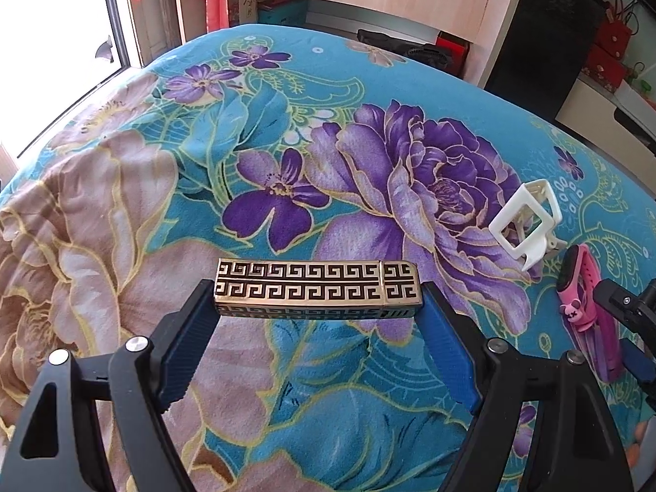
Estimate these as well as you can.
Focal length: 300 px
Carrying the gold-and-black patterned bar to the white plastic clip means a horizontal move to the right in the frame.
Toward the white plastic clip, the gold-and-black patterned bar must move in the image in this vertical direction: up.
